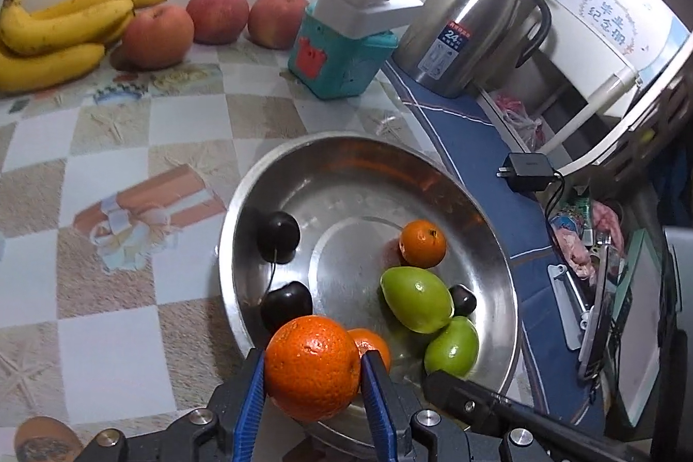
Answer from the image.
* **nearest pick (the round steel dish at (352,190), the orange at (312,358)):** The orange.
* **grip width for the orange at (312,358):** 0.032 m.
